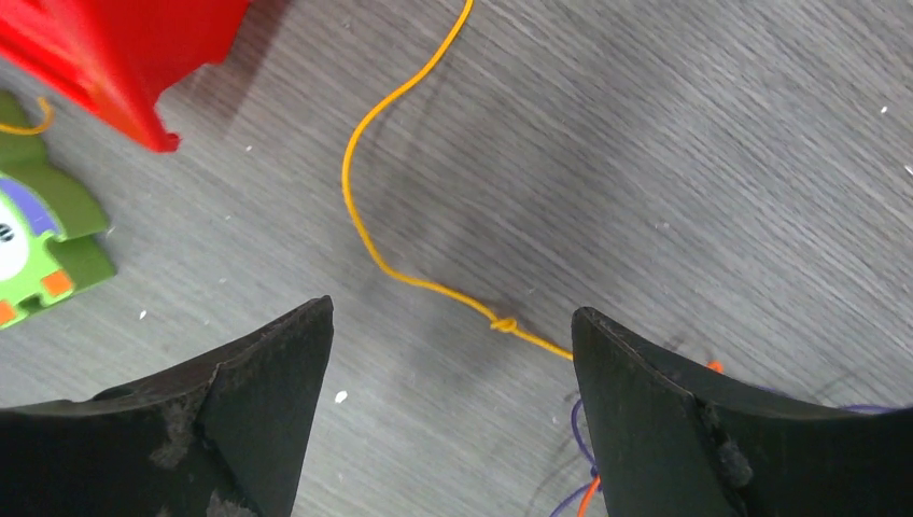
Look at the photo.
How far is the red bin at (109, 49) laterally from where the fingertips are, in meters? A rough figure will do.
That's 0.07 m left.

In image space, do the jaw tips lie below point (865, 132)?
Yes.

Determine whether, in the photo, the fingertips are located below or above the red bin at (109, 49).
In the photo, the fingertips are below the red bin at (109, 49).

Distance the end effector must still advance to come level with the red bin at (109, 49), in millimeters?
7 mm.

